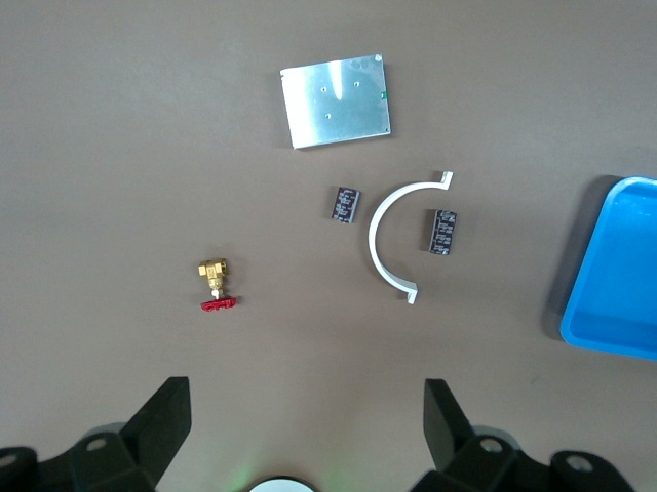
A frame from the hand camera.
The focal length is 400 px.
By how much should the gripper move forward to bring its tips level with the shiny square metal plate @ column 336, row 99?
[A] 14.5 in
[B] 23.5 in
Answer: [A]
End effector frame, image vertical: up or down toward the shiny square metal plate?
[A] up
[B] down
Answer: [A]
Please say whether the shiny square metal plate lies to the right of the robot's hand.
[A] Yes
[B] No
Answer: [A]
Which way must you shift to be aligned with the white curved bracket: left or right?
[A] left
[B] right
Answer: [B]
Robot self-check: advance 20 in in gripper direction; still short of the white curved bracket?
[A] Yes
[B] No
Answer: [B]
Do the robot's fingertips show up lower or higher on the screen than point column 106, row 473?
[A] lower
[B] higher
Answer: [B]
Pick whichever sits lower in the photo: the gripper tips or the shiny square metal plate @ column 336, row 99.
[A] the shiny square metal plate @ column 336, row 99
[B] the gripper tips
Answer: [B]
